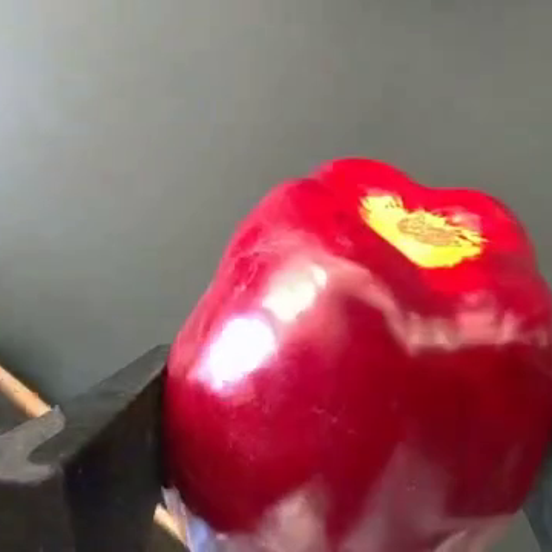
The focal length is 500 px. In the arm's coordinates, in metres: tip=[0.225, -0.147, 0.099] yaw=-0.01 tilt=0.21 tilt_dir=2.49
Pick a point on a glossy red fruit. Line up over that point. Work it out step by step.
Glossy red fruit: pixel (364, 356)
Spot straight below the gripper: (333, 366)
Gap right in the image: about 0.008 m
Gap up in the image: about 0.019 m
Image right, in the arm's axes = (cos(yaw), sin(yaw)) = (cos(-0.01), sin(-0.01)) = (1.000, -0.010)
Image up, in the arm's axes = (-sin(yaw), cos(yaw)) = (0.010, 1.000)
Move = gap right * image right + gap up * image up = 0.008 * (1.000, -0.010) + 0.019 * (0.010, 1.000) = (0.008, 0.019) m
Goal = tip + move = (0.225, -0.147) + (0.008, 0.019) = (0.233, -0.128) m
Distance to move = sqrt(0.008^2 + 0.019^2) = 0.021 m
Lined up before moving (within 0.02 m)? 0.021 >= 0.02, so no
